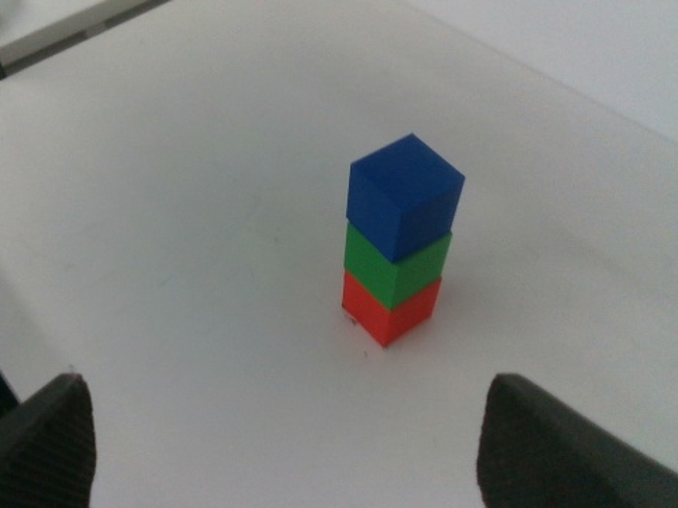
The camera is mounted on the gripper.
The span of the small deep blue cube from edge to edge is 2.7 inches.
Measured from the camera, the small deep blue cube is 15.0 inches away.
